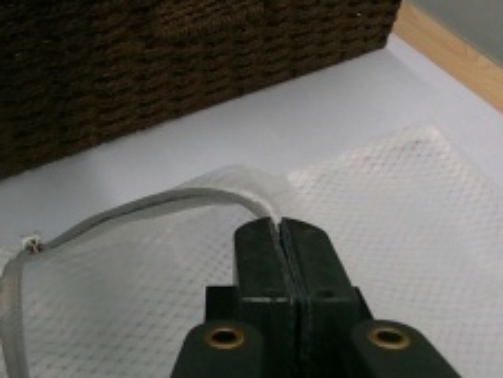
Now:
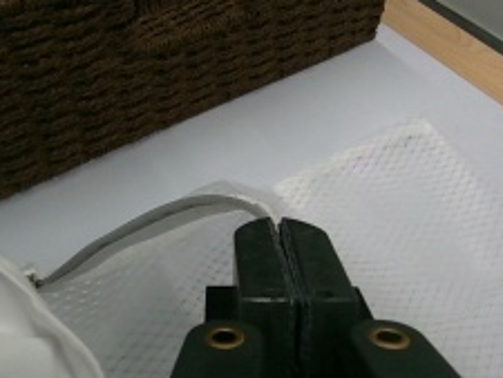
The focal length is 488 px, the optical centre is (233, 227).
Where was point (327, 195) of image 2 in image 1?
[335, 191]
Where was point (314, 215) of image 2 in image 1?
[322, 209]
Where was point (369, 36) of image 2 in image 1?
[380, 44]
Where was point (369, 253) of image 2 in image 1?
[375, 249]
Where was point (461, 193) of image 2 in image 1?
[466, 197]
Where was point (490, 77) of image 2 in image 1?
[495, 91]
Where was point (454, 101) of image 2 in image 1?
[461, 111]
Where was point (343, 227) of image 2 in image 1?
[348, 223]
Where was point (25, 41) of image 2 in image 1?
[51, 15]
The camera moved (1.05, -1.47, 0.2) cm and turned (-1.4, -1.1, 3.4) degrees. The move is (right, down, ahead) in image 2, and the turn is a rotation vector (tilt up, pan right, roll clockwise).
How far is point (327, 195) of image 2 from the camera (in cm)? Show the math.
Match in image 1: (335, 191)
Lens distortion: small
With the camera's turn undone = (335, 191) rotated by (1.4, 1.1, -3.4) degrees = (342, 173)
Shift in y = 173 - 195 = -22 px
Pixels from centre = 173 - 227 = -54 px
Depth = (focal length * move down - pixels from centre * move ahead) / shift = (488 * (-1.47) - (-54) * 0.2) / (-22) = (-717.36 - (-10.8)) / (-22) = -706.56 / (-22) = 32.1 cm
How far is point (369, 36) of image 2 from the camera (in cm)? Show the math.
Match in image 1: (380, 44)
Lens distortion: small
With the camera's turn undone = (380, 44) rotated by (1.4, 1.1, -3.4) degrees = (380, 20)
Shift in y = 20 - 36 = -16 px
Pixels from centre = 20 - 227 = -207 px
Depth = (focal length * move down - pixels from centre * move ahead) / shift = (488 * (-1.47) - (-207) * 0.2) / (-16) = (-717.36 - (-41.4)) / (-16) = -675.96 / (-16) = 42.2 cm
